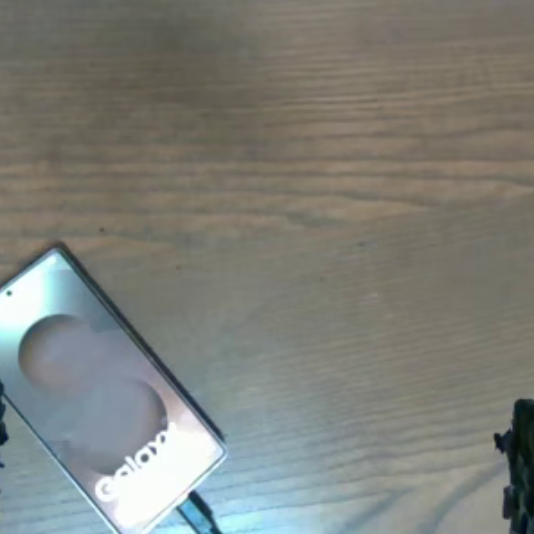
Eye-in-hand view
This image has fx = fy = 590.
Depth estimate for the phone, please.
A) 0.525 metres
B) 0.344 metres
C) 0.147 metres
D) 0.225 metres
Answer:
B) 0.344 metres
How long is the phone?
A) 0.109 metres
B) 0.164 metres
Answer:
B) 0.164 metres
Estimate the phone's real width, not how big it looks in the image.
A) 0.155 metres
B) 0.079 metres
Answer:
B) 0.079 metres
